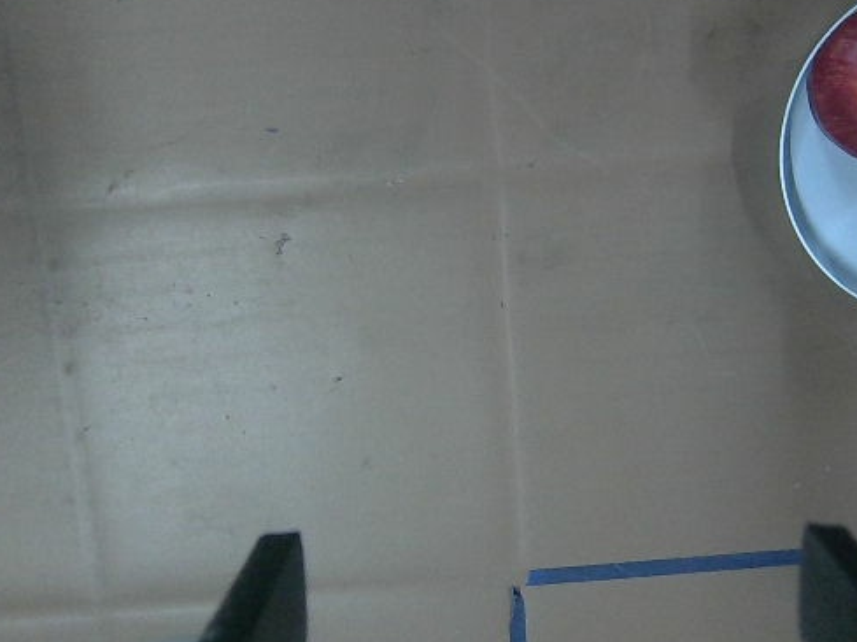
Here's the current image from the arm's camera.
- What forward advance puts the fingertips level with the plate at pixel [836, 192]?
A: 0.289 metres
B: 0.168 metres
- A
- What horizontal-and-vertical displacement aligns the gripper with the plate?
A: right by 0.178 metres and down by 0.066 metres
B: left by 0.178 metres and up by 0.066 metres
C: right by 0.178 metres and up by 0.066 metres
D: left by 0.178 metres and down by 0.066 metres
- C
